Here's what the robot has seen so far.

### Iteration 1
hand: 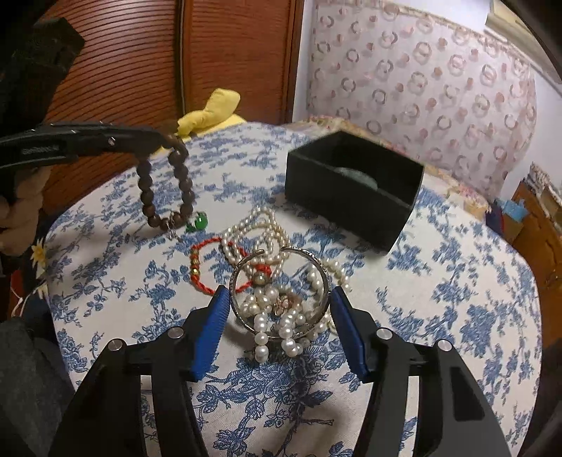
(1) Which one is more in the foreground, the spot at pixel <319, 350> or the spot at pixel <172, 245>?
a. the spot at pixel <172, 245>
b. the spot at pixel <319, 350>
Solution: b.

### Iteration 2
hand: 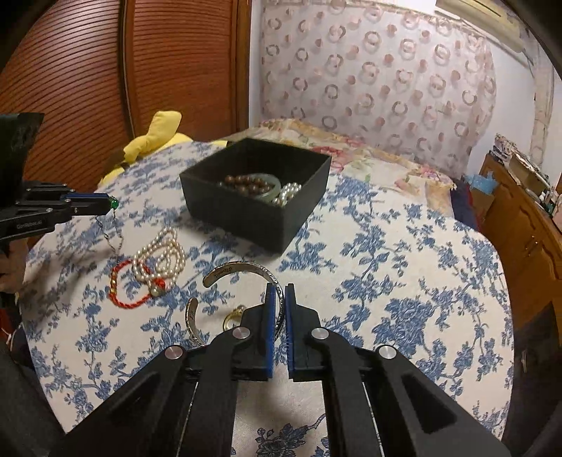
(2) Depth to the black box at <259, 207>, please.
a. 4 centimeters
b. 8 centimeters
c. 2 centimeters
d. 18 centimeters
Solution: d.
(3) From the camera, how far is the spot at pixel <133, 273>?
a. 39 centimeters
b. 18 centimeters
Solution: b.
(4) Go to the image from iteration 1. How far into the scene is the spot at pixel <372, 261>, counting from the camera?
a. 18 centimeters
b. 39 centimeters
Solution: a.
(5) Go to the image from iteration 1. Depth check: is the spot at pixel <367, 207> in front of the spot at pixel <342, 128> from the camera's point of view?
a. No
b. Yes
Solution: b.
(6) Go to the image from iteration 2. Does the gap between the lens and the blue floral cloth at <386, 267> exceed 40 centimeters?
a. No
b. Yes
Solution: a.
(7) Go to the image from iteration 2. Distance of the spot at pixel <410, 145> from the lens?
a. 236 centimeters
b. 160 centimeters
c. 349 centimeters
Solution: b.
